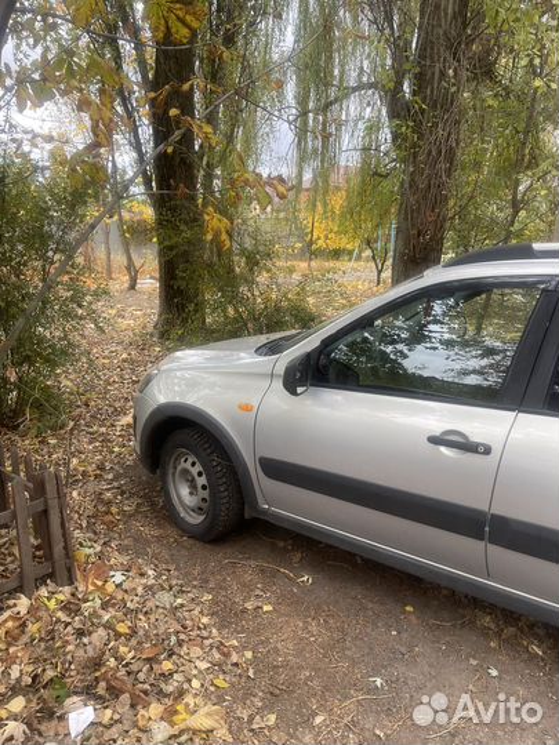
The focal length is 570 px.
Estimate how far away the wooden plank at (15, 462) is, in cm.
309.8
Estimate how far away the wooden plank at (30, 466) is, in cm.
290.6
